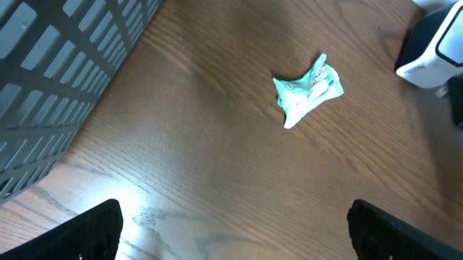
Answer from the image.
how much to nudge the hand left or right for the teal packet @ (304,92)
(in mm)
Answer:
Right by 110 mm
would 500 mm of forward travel leave the gripper short of the teal packet @ (304,92)
Answer:
No
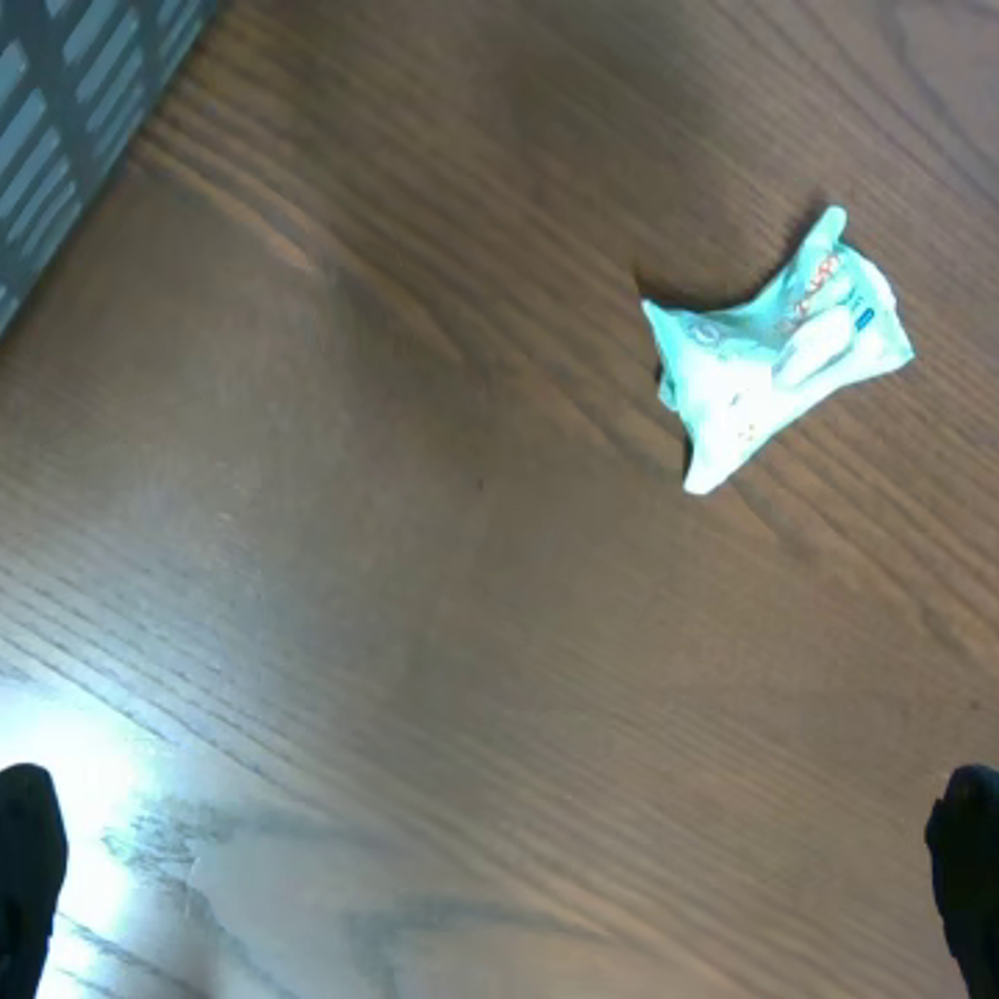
how much to nudge the hand left or right for the teal packet @ (764,356)
(in mm)
Answer:
Right by 111 mm
would 470 mm of forward travel leave the gripper short of the teal packet @ (764,356)
Answer:
No
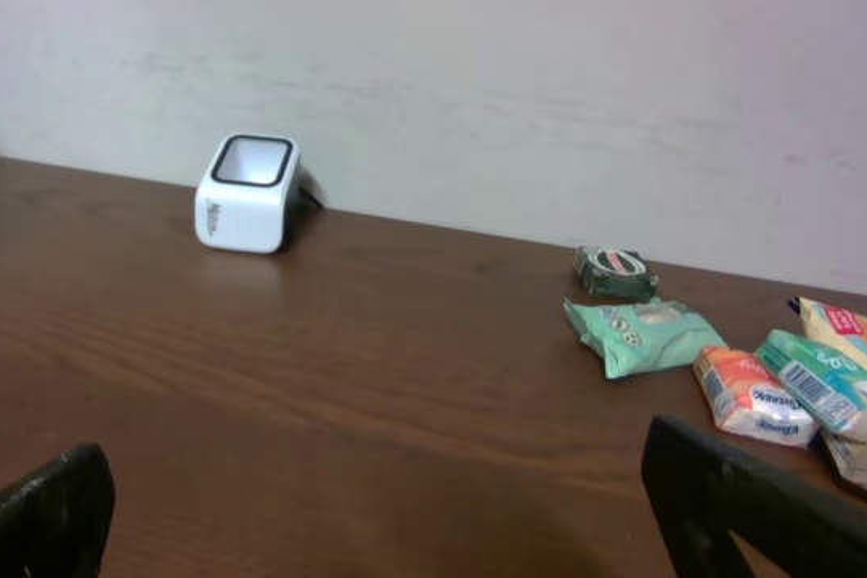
how much to nudge the hand left or right for the green packet @ (829,384)
(in mm)
Answer:
Right by 294 mm
would 100 mm of forward travel leave the gripper short of the green packet @ (829,384)
Answer:
Yes
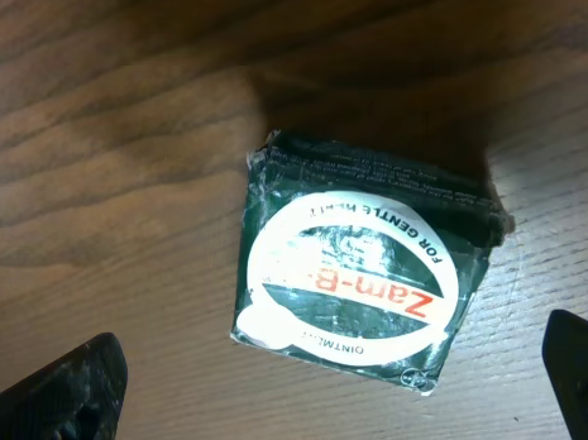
how much to nudge the hand left or right for the green packet @ (372,230)
(in mm)
Answer:
Right by 12 mm
